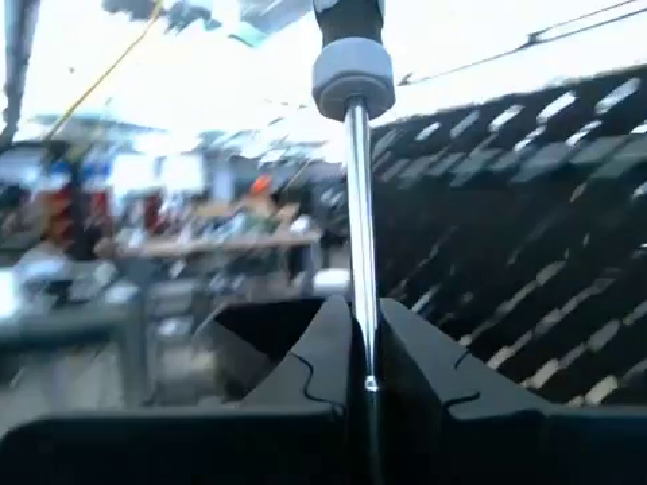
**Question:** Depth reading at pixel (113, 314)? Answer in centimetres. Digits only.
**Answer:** 84.9

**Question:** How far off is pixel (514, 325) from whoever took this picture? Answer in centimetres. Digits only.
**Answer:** 22.2

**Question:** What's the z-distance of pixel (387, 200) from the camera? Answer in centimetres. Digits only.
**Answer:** 29.2

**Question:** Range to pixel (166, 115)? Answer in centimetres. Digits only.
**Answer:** 378.7

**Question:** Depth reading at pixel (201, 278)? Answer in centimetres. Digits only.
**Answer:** 280.9

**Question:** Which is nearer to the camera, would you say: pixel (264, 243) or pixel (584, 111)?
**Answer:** pixel (584, 111)

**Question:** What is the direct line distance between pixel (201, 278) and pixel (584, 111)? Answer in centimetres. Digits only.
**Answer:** 278.2

